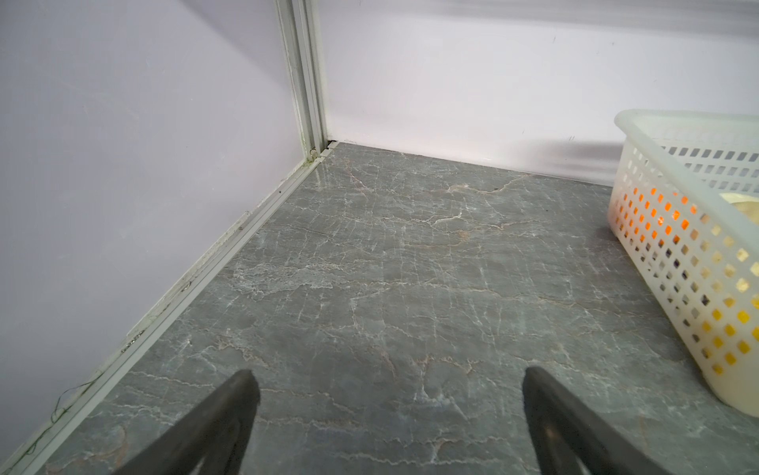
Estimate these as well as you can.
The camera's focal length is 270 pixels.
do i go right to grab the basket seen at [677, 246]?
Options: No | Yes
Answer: Yes
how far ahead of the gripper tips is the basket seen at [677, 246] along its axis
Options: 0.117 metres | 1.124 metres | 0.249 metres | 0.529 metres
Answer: 0.117 metres
